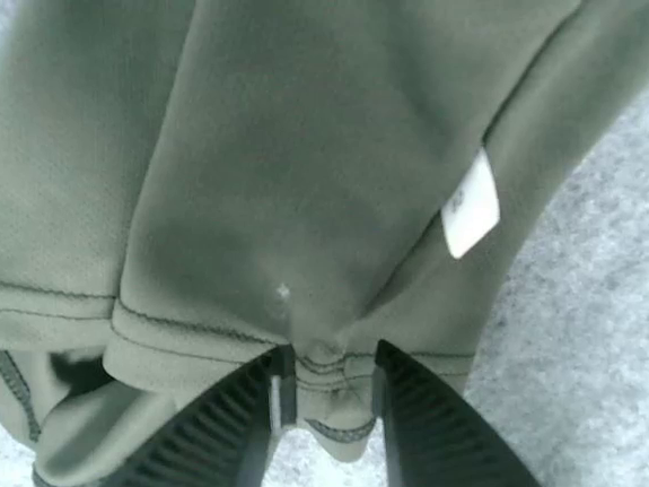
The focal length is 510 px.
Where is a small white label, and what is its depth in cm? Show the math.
Position in the image: (470, 207)
Endpoints: (453, 193), (498, 222)
Span in pixels = √((498 - 453)² + (222 - 193)²) = 54 px
True span ≈ 1.2 cm
Depth = focal length · true span / span in pixels = 510 · 1.2 / 54 = 11.3 cm
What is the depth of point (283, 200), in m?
0.120
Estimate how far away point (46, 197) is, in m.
0.116
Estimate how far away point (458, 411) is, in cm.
10.2
